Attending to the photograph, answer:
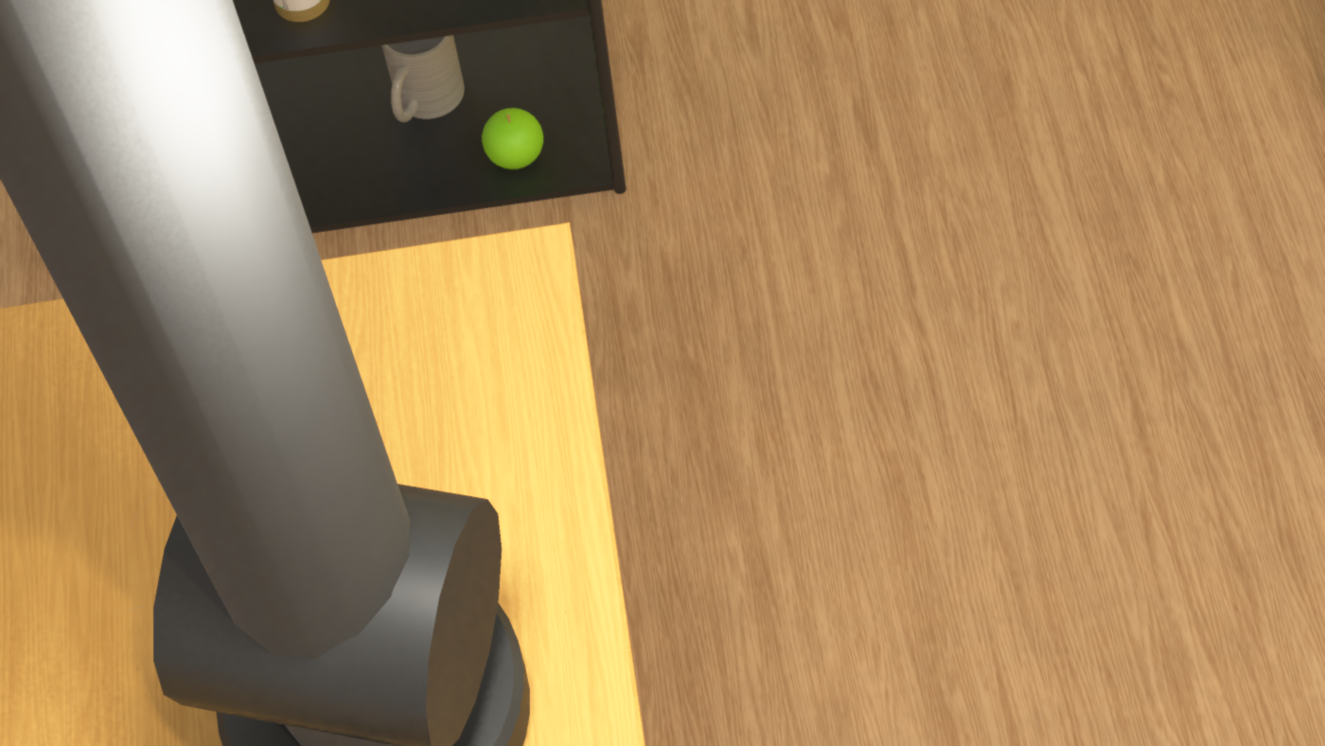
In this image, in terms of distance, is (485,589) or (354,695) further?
(485,589)

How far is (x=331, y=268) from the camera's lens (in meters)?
1.215

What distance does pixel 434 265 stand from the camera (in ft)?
3.976

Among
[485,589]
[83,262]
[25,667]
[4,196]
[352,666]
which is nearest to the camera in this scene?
[83,262]

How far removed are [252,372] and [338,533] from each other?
0.405ft

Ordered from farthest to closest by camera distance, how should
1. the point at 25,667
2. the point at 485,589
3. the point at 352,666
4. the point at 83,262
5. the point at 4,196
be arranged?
the point at 4,196 → the point at 25,667 → the point at 485,589 → the point at 352,666 → the point at 83,262

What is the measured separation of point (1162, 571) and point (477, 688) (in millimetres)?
1159

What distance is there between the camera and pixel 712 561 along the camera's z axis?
2.073 m

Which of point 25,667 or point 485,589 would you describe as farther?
point 25,667

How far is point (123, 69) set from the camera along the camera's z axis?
616 mm

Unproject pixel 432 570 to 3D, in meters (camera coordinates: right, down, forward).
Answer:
(-0.092, 0.079, 0.923)

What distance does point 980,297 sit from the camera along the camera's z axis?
2203 millimetres

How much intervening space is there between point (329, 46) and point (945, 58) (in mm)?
661

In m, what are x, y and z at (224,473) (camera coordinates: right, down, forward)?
(-0.152, 0.035, 0.796)

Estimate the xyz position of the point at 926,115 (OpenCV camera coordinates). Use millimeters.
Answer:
(267, -260, 2321)

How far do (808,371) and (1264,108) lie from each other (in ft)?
1.803

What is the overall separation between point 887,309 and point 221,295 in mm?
1533

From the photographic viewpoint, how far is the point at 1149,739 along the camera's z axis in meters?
1.957

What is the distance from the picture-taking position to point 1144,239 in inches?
87.62

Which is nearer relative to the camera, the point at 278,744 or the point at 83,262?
the point at 83,262

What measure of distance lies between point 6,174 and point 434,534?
31.2cm

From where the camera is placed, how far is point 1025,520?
207.5cm

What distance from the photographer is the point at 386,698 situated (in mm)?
925
